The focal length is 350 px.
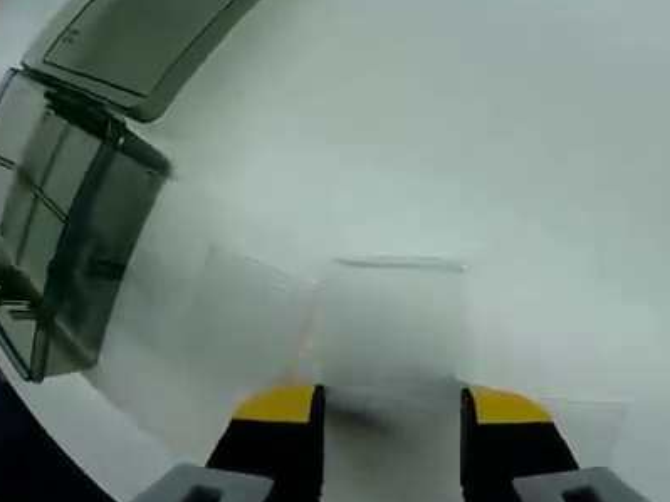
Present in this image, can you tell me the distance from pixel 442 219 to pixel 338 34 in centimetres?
10.2

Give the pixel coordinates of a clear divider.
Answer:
[390,326]

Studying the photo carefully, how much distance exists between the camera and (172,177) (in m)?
0.149

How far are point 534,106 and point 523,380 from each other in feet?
0.387

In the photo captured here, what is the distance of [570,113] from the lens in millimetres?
127

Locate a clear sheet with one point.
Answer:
(246, 301)

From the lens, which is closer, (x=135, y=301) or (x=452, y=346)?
(x=452, y=346)

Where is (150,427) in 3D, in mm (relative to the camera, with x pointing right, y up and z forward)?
(-90, -84, 137)

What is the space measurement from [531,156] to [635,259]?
0.224 ft

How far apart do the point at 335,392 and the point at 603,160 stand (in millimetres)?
153

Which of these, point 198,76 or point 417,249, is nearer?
point 417,249

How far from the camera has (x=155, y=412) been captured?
0.450 ft

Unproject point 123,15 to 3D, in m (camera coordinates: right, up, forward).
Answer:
(-0.133, 0.134, 0.148)

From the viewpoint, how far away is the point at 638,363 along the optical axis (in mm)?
108

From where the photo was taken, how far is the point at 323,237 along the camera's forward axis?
0.135m

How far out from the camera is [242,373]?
13.4cm

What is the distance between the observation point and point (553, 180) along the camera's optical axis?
125 mm

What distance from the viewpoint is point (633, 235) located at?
0.116 m

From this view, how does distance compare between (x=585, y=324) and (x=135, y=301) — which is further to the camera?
(x=135, y=301)
